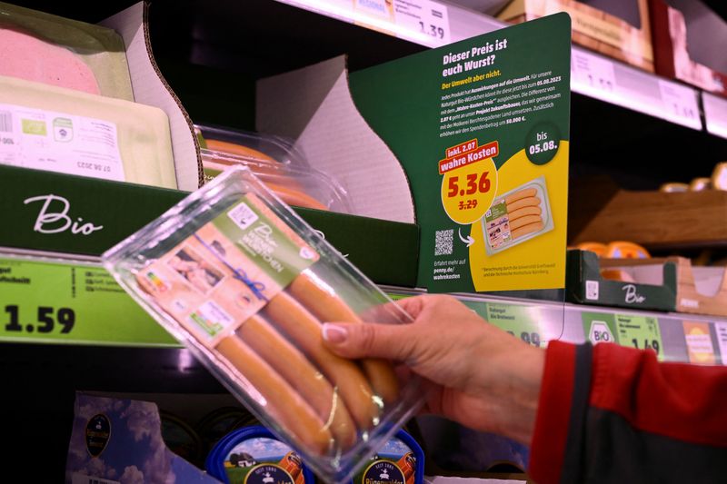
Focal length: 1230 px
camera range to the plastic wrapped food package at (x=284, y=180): 132 centimeters
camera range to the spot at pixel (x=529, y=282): 122 centimeters
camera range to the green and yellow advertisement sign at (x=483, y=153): 126 centimeters
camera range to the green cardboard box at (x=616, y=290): 146 centimeters
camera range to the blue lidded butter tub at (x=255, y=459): 117 centimeters
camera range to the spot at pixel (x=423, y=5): 140 centimeters
